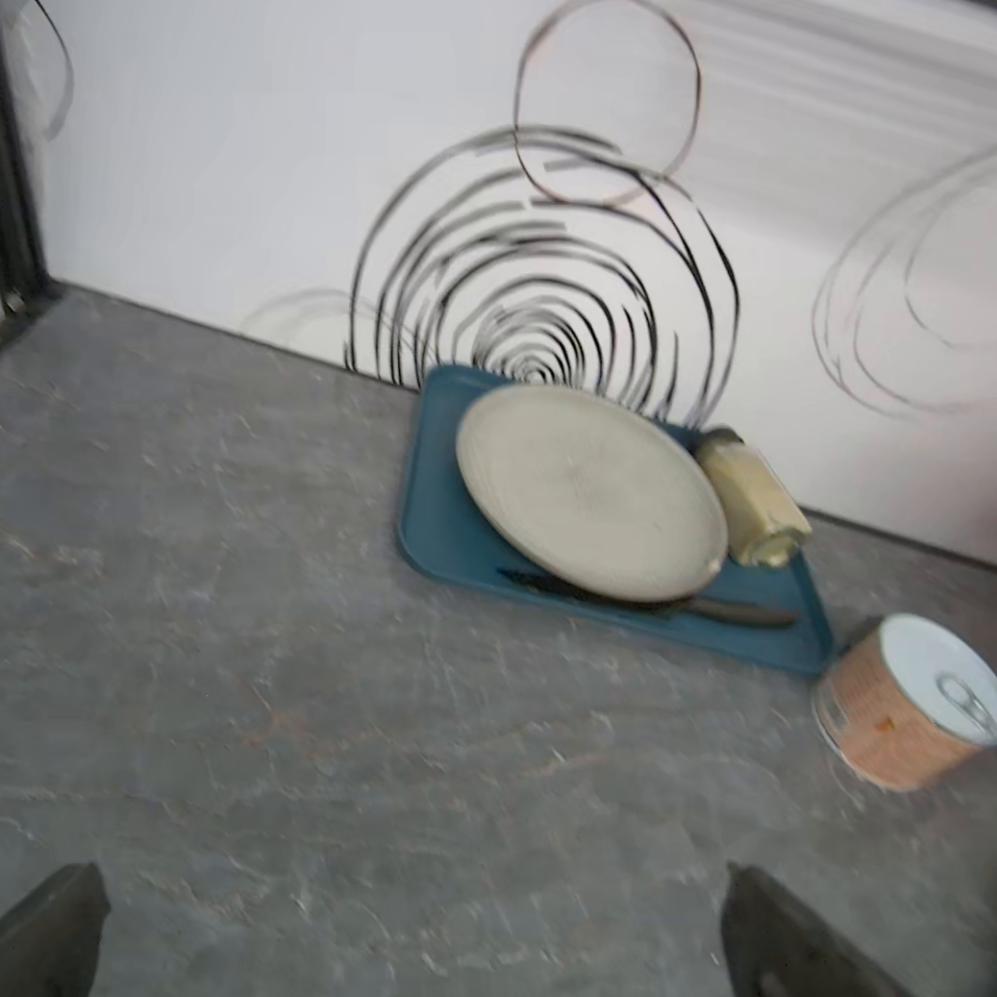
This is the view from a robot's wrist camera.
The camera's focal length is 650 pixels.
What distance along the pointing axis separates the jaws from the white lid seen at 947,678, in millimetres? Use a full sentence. Along where the gripper points, the separation between its tips and the white lid seen at 947,678 is 229 millimetres.
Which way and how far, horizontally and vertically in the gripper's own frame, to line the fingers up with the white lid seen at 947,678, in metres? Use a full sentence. Move the gripper 0.307 metres to the right and 0.153 metres down.
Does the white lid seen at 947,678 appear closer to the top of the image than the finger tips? Yes.
